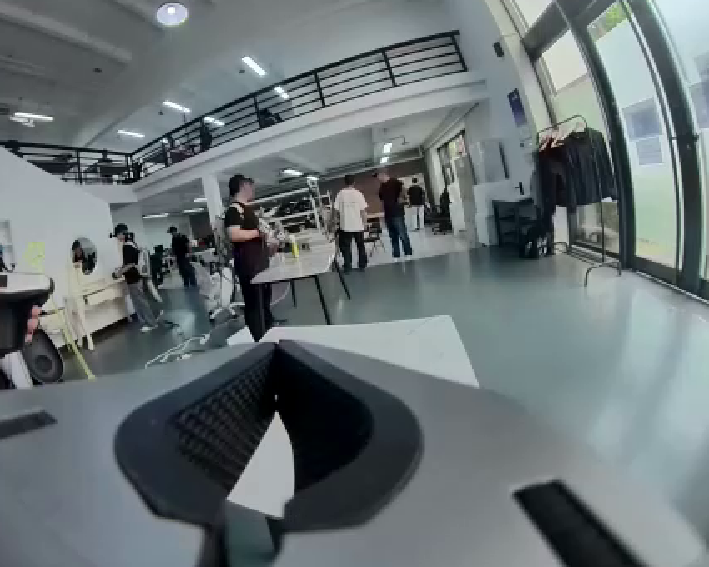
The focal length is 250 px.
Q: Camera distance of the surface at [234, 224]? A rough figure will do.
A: 77 in
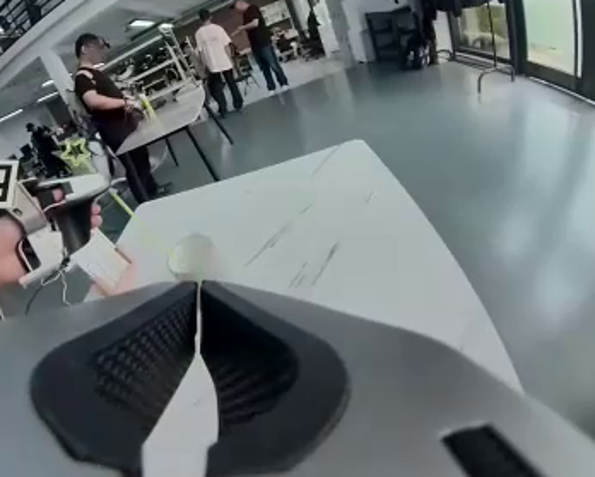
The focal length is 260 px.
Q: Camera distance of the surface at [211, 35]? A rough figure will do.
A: 100 in
